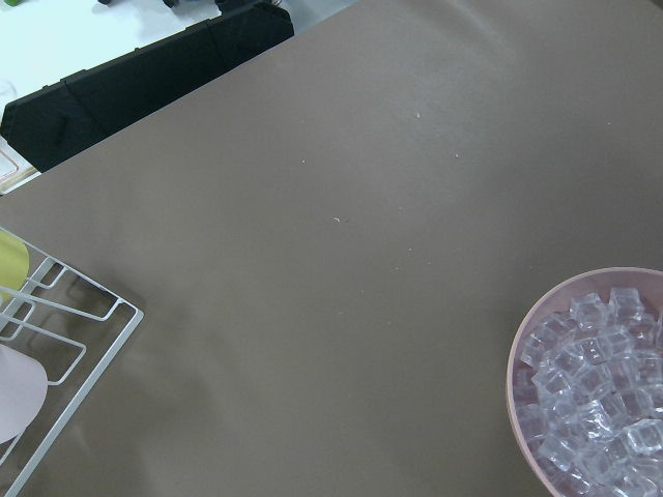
(1) Say the depth of the spot at (60, 424). (Unit: millimetres)
Solution: 455 millimetres.
(2) Need depth of the spot at (244, 105) from the camera. (Unit: millimetres)
Solution: 599 millimetres.
(3) Distance from camera: which is greater, the spot at (65, 185) or the spot at (8, 37)?
Solution: The spot at (8, 37).
(4) Check whether the distance from the camera to the spot at (313, 30) is below 1000 millimetres.
Solution: Yes.
